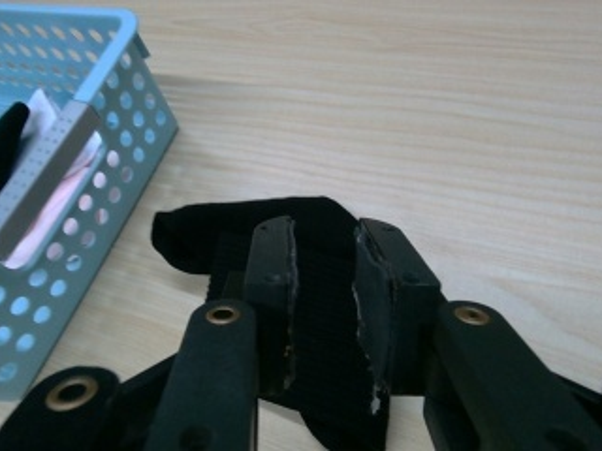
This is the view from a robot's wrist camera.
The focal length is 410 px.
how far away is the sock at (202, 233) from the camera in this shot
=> roughly 21.9 cm
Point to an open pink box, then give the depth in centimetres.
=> not in view
